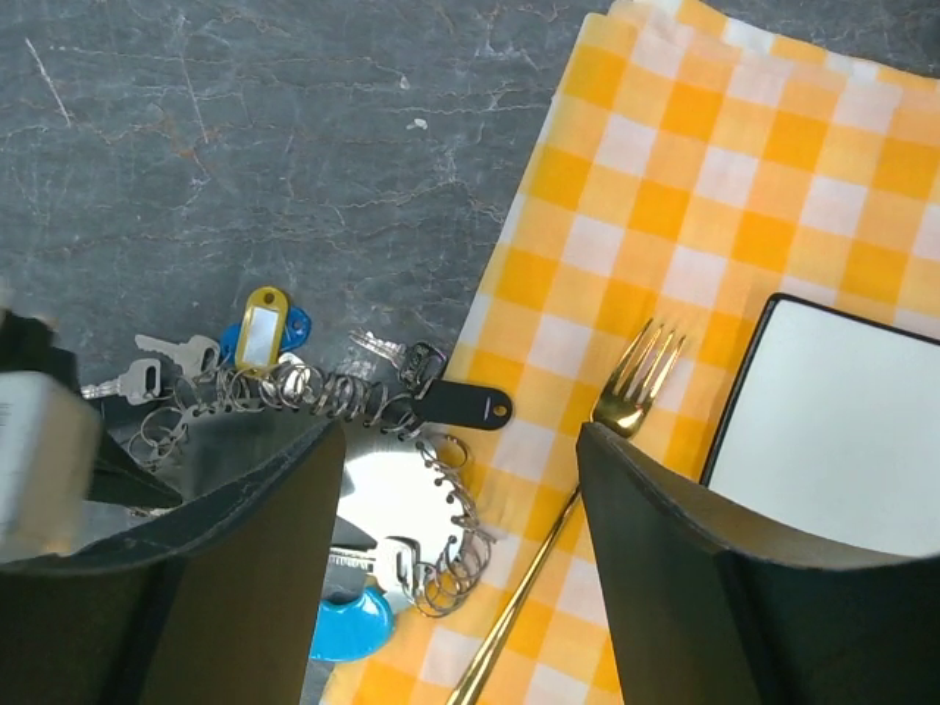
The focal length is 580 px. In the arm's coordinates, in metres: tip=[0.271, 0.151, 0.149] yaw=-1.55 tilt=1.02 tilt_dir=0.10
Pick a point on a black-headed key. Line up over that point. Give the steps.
Black-headed key: at (467, 401)
Where the gripper would land: (499, 436)
Offset right in the image ≈ -0.015 m
Offset up in the image ≈ 0.016 m
Image right, in the arm's axes = (cos(yaw), sin(yaw)) = (cos(-1.55), sin(-1.55)) = (0.021, -1.000)
Image up, in the arm's axes = (-sin(yaw), cos(yaw)) = (1.000, 0.021)
Move = offset right × image right + offset up × image up = -0.015 × (0.021, -1.000) + 0.016 × (1.000, 0.021) = (0.016, 0.015) m
Goal = tip + move = (0.271, 0.151) + (0.016, 0.015) = (0.287, 0.166) m
Length of the move = √(0.016² + 0.015²) = 0.022 m
Lined up before moving (within 0.02 m)? 0.022 ≥ 0.02, so no
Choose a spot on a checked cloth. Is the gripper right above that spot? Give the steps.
Checked cloth: at (735, 176)
Where the gripper would land: (499, 436)
Offset right in the image ≈ 0.117 m
Offset up in the image ≈ 0.122 m
Image right, in the arm's axes = (cos(yaw), sin(yaw)) = (cos(-1.55), sin(-1.55)) = (0.021, -1.000)
Image up, in the arm's axes = (-sin(yaw), cos(yaw)) = (1.000, 0.021)
Move = offset right × image right + offset up × image up = 0.117 × (0.021, -1.000) + 0.122 × (1.000, 0.021) = (0.124, -0.114) m
Goal = tip + move = (0.271, 0.151) + (0.124, -0.114) = (0.395, 0.037) m
Length of the move = √(0.124² + (-0.114)²) = 0.168 m
Lined up (within 0.02 m)? 0.168 ≥ 0.02, so no
